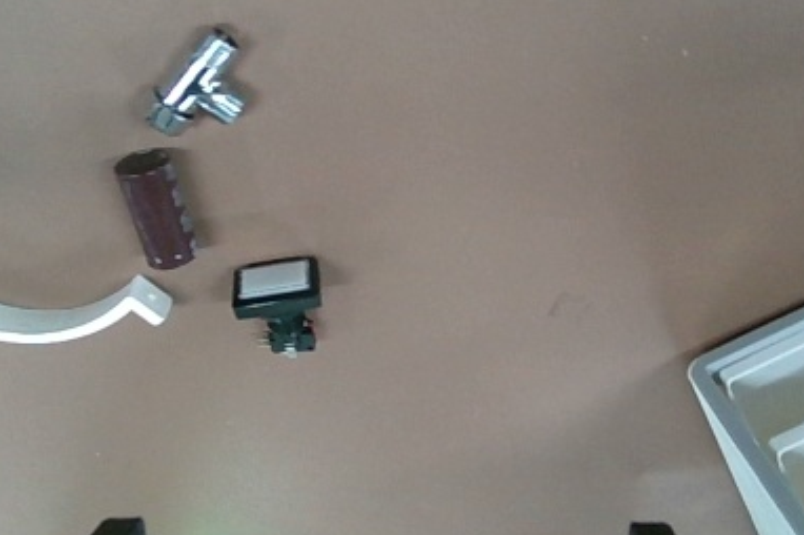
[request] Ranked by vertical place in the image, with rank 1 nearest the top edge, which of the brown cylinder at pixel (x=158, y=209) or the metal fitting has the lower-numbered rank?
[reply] the metal fitting
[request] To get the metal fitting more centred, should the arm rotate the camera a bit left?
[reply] yes
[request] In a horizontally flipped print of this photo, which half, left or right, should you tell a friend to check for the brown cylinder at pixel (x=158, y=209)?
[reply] right
